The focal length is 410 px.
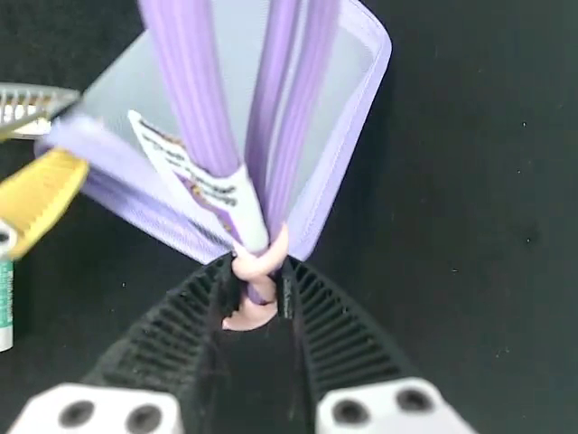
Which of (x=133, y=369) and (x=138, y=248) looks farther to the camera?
(x=138, y=248)

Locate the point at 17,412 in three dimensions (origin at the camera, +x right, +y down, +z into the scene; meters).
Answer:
(-0.154, 0.116, 0.235)

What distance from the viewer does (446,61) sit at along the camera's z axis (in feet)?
1.028

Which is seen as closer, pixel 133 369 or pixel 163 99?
pixel 133 369

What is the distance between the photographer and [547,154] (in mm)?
335

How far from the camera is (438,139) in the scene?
0.310 metres

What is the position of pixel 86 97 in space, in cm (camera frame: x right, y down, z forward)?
(-11.9, -6.9, 24.7)

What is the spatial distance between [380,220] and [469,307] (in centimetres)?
9.9

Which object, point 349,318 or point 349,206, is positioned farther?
point 349,206

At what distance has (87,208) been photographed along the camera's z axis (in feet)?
0.809

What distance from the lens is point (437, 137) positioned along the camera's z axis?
0.309 metres

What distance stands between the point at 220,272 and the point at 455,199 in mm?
242

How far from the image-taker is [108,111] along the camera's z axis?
0.797ft

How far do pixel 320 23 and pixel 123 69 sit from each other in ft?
0.625

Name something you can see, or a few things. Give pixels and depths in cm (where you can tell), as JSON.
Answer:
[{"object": "little paper tag", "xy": [195, 190]}, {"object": "pouch", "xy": [340, 99], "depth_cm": 28.4}, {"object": "purple strap", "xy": [190, 89]}]

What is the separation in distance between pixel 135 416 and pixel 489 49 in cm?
35.5

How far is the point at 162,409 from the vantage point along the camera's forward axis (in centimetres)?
7.2

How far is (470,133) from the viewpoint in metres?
0.317
